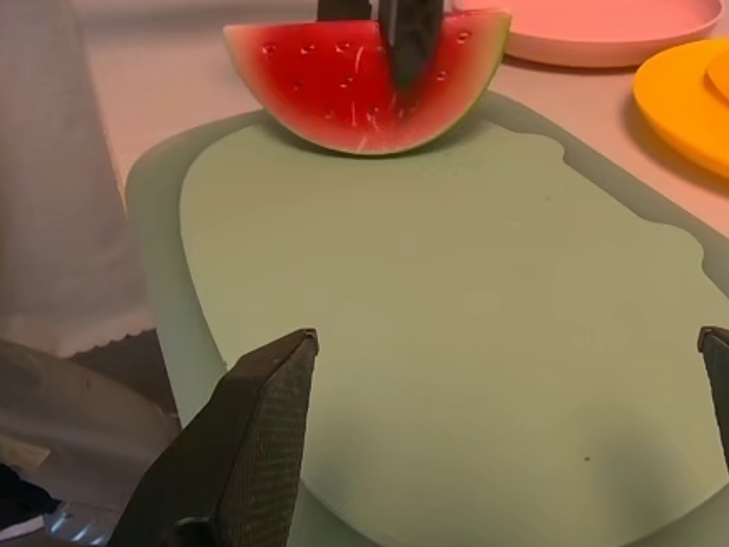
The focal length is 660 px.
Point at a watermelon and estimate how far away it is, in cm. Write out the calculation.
Location: (318, 75)
Endpoints: (366, 21), (374, 154)
Span in the image = sqrt((374 - 366)**2 + (154 - 21)**2) = 133 px
Actual span ~ 6.1 cm
Depth = focal length * actual span / span in the image = 660 * 6.1 / 133 = 30.3 cm
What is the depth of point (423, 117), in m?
0.320
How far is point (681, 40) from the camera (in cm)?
41.8
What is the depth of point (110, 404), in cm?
56.3
